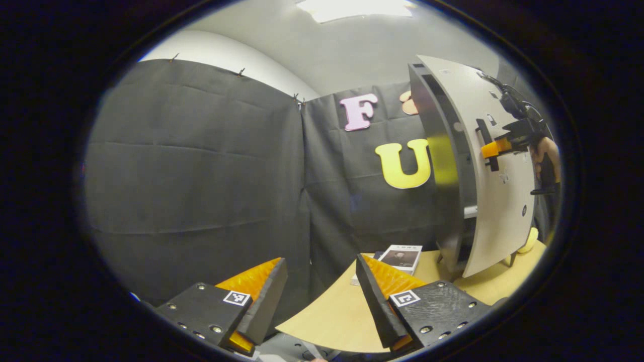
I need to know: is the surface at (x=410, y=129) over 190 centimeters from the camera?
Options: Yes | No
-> No
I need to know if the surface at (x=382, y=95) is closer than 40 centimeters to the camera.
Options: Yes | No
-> No
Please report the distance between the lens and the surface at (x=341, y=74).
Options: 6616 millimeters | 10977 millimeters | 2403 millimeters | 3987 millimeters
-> 2403 millimeters
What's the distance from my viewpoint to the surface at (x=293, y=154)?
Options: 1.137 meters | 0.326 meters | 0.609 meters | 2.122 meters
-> 1.137 meters
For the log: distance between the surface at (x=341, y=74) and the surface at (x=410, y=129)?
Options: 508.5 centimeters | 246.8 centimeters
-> 246.8 centimeters
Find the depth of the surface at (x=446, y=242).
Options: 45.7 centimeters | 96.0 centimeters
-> 45.7 centimeters
